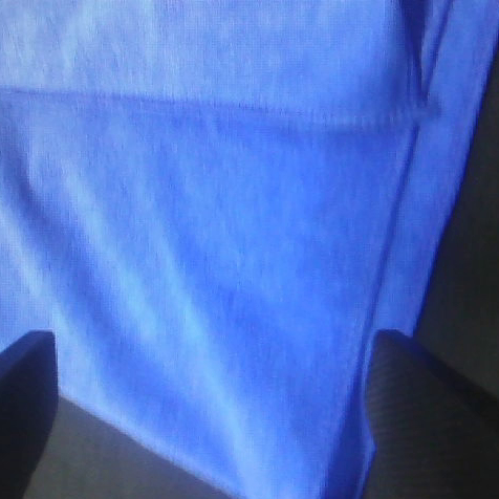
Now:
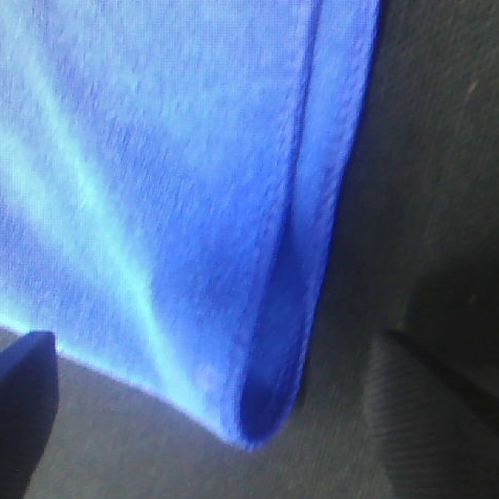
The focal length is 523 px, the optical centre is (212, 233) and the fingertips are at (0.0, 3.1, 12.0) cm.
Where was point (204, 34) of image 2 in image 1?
[299, 239]
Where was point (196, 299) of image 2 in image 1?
[282, 431]
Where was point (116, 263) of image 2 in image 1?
[210, 390]
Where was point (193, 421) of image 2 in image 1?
out of view
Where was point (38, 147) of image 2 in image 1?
[153, 288]
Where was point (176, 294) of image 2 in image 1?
[262, 426]
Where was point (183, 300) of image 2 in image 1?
[270, 429]
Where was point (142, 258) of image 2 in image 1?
[234, 391]
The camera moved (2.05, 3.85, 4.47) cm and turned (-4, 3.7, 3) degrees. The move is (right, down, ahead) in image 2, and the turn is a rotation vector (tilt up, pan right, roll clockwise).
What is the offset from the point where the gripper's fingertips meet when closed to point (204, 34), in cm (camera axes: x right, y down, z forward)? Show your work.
In image 1: (299, 239)
Lens distortion: small
Without the rotation = (299, 239) rotated by (4, -3.7, -3) degrees = (264, 199)
Parallax in y = 199 − 34 = 165 px
Pixels from centre = 199 − 233 = -34 px
Depth = (focal length × move down − pixels from centre × move ahead) ÷ parallax = (523 × 3.85 − (-34) × 4.47) ÷ 165 = (2013.55 − (-151.98)) ÷ 165 = 2165.53 ÷ 165 = 13.1 cm
Right of the camera = (x − centre x) × depth ÷ focal length = (204 − 212) × 13.1 ÷ 523 = -0.2 cm
Down from the camera = (y − centre y) × depth ÷ focal length = (34 − 233) × 13.1 ÷ 523 = -5.0 cm
Offset = (right, down, depth) − fingertips = (-0.2, -5.0, 13.1) − (0.0, 3.1, 12.0) = (-0.2, -8.1, 1.1) cm
Would closing now pinch that exact spot? no
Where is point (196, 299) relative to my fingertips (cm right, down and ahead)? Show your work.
In image 1: (282, 431)
Lens distortion: small
Without the rotation = (282, 431) rotated by (4, -3.7, -3) degrees = (256, 386)
Parallax in y = 386 − 299 = 87 px
Pixels from centre = 386 − 233 = 153 px
Depth = (focal length × move down − pixels from centre × move ahead) ÷ parallax = (523 × 3.85 − 153 × 4.47) ÷ 87 = (2013.55 − 683.91) ÷ 87 = 1329.64 ÷ 87 = 15.3 cm
Right of the camera = (x − centre x) × depth ÷ focal length = (196 − 212) × 15.3 ÷ 523 = -0.5 cm
Down from the camera = (y − centre y) × depth ÷ focal length = (299 − 233) × 15.3 ÷ 523 = 1.9 cm
Offset = (right, down, depth) − fingertips = (-0.5, 1.9, 15.3) − (0.0, 3.1, 12.0) = (-0.5, -1.2, 3.3) cm
Would closing now pinch that exact spot? no
